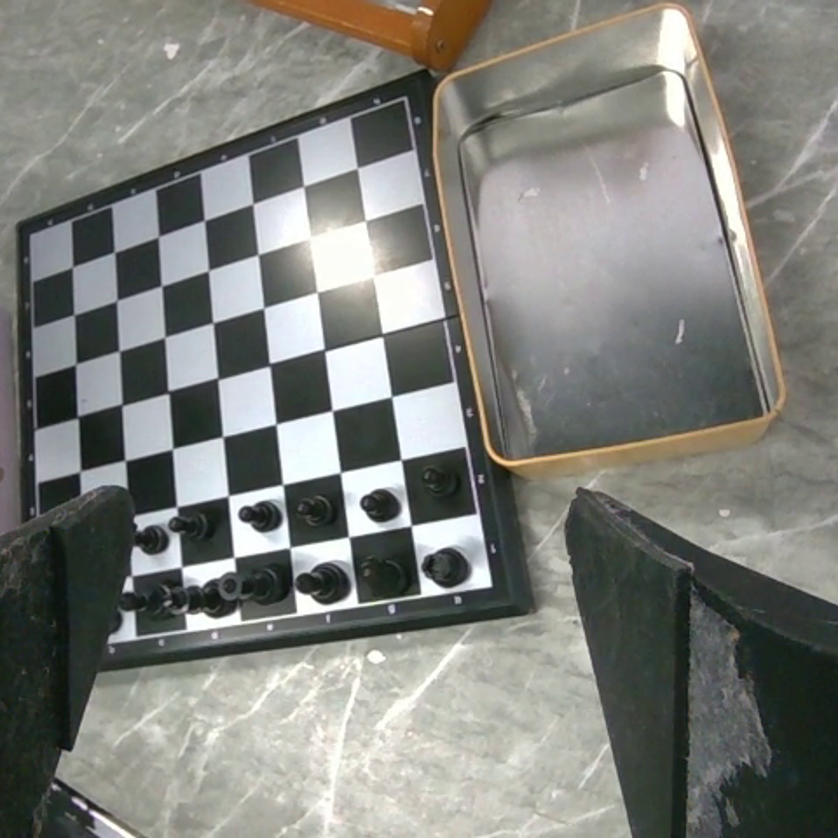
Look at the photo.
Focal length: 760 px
- Along the viewing direction, how far away is the metal tray at <627, 374>?
a: 857 mm
b: 545 mm
c: 346 mm
d: 220 mm
- c
- Check whether the board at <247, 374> lies right of the TCP.
a: No
b: Yes
- a
- Would the board remain out ahead of the end effector after it moves 300 mm forward?
a: Yes
b: No
- b
- Should the TCP slide left or right to align with the metal tray at <627, 374>?
a: right
b: left
- a
